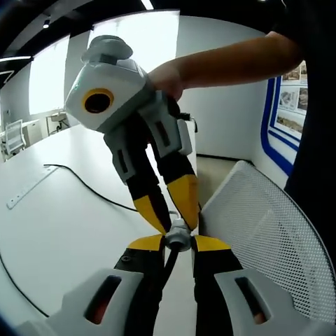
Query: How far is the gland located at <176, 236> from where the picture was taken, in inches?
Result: ~4.4 in
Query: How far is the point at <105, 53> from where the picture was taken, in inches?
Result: ~3.7 in
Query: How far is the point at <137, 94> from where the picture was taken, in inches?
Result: ~4.8 in
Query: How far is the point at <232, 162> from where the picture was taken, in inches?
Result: ~101.7 in
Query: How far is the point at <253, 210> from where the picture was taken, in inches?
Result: ~8.6 in
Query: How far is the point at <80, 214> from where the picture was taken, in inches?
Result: ~12.4 in
